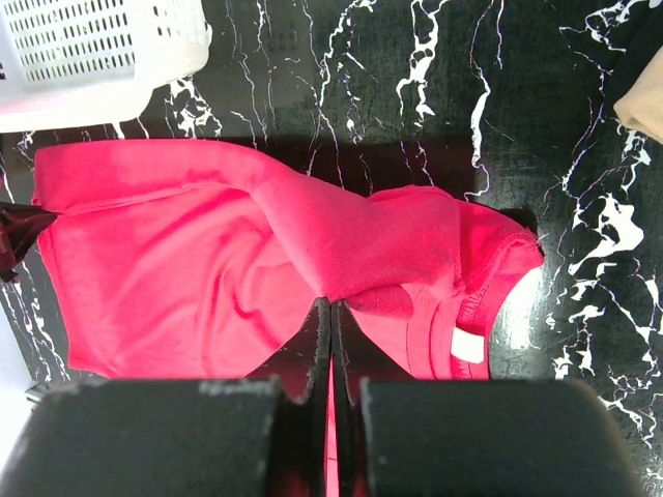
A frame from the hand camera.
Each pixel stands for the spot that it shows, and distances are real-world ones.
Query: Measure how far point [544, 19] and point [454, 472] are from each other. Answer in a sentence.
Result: My estimate is 28.2 centimetres.
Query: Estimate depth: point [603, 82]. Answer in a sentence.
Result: Point [603, 82] sits about 23.5 centimetres away.
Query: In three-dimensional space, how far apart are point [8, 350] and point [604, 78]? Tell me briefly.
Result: About 93.3 centimetres, straight-line.
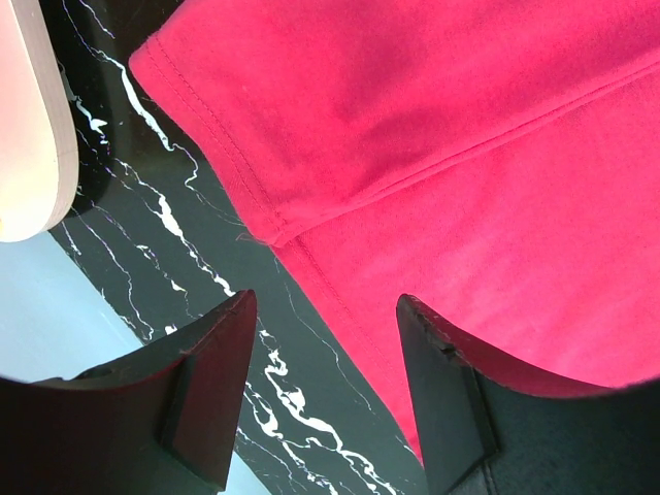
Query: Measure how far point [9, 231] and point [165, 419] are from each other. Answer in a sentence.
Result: My estimate is 27.4 centimetres.
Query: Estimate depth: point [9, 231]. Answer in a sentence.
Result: Point [9, 231] sits about 26.7 centimetres away.
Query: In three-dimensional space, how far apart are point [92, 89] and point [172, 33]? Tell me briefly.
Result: About 8.4 centimetres, straight-line.
